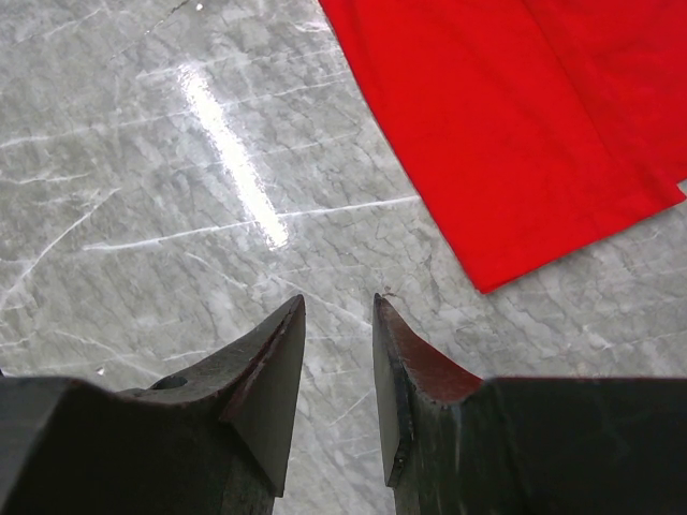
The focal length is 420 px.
measured depth of the spot at (571,312)	23 centimetres.
the spot at (428,42) or the spot at (77,189) in front	The spot at (428,42).
the spot at (317,34) vs the spot at (564,410) closest	The spot at (564,410).
depth reading for the spot at (4,222)	29 centimetres.
the spot at (428,42) → the spot at (571,312) length	17 centimetres.
